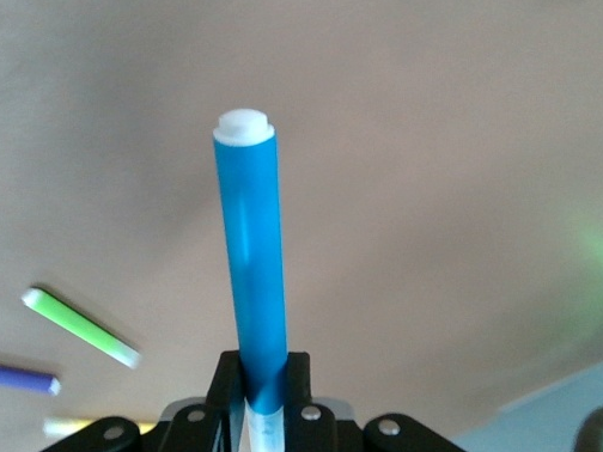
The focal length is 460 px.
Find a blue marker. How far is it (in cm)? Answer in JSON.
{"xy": [245, 136], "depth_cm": 10.2}
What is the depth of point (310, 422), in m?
0.113
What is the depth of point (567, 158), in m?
0.379
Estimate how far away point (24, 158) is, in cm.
29.6
